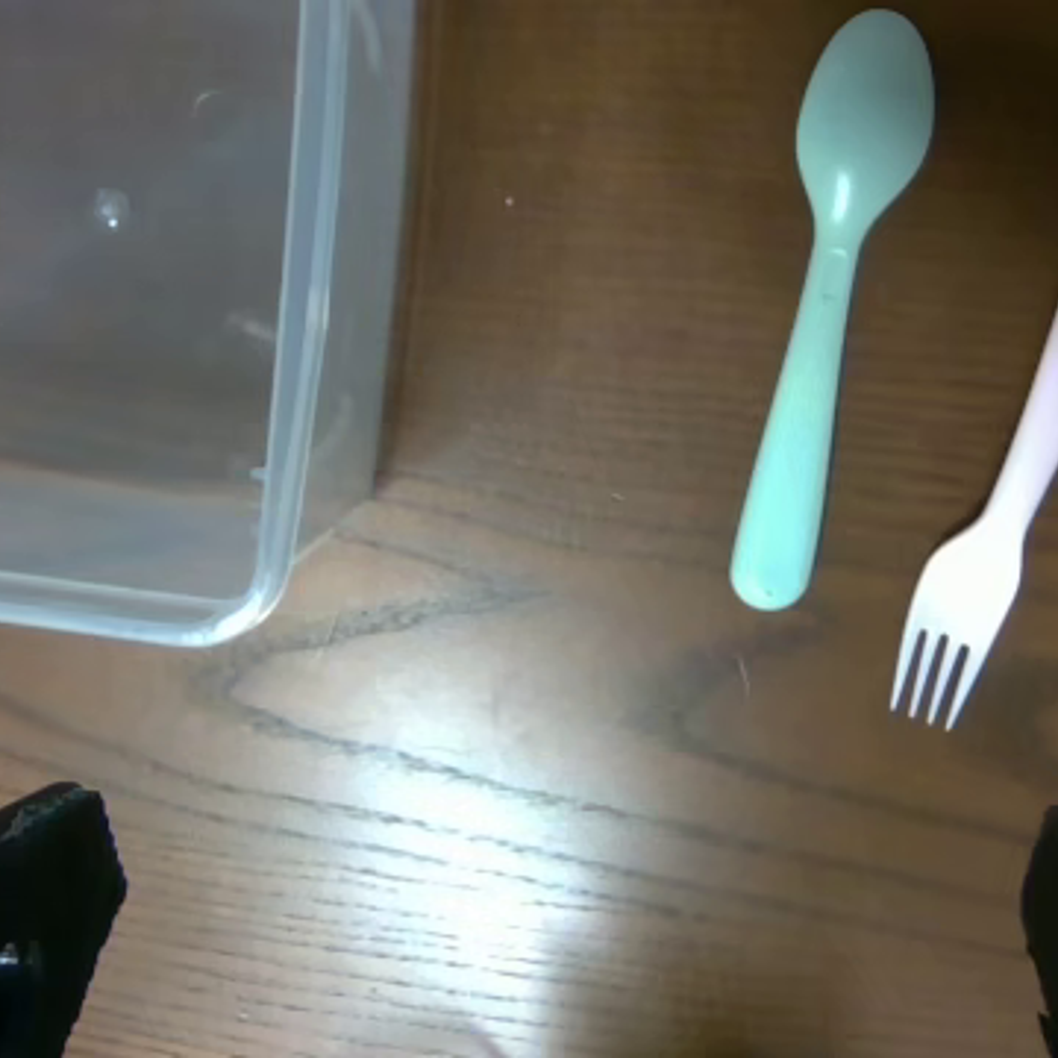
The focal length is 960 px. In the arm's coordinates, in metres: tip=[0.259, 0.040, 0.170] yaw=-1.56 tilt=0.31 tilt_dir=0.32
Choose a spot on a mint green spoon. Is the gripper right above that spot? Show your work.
Mint green spoon: at (868, 116)
Spot straight below the gripper: (619, 562)
Offset right in the image ≈ 0.062 m
Offset up in the image ≈ 0.118 m
Image right, in the arm's axes = (cos(yaw), sin(yaw)) = (cos(-1.56), sin(-1.56)) = (0.011, -1.000)
Image up, in the arm's axes = (-sin(yaw), cos(yaw)) = (1.000, 0.011)
Move = offset right × image right + offset up × image up = 0.062 × (0.011, -1.000) + 0.118 × (1.000, 0.011) = (0.119, -0.061) m
Target = tip + move = (0.259, 0.040) + (0.119, -0.061) = (0.378, -0.021) m
Length of the move = √(0.119² + (-0.061)²) = 0.134 m
Lined up (within 0.02 m)? 0.134 ≥ 0.02, so no
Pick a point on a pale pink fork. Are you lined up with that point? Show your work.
Pale pink fork: at (965, 589)
Spot straight below the gripper: (619, 562)
Offset right in the image ≈ 0.096 m
Offset up in the image ≈ -0.004 m
Image right, in the arm's axes = (cos(yaw), sin(yaw)) = (cos(-1.56), sin(-1.56)) = (0.011, -1.000)
Image up, in the arm's axes = (-sin(yaw), cos(yaw)) = (1.000, 0.011)
Move = offset right × image right + offset up × image up = 0.096 × (0.011, -1.000) + (-0.004) × (1.000, 0.011) = (-0.003, -0.096) m
Target = tip + move = (0.259, 0.040) + (-0.003, -0.096) = (0.256, -0.056) m
Length of the move = √((-0.003)² + (-0.096)²) = 0.096 m
Lined up (within 0.02 m)? 0.096 ≥ 0.02, so no
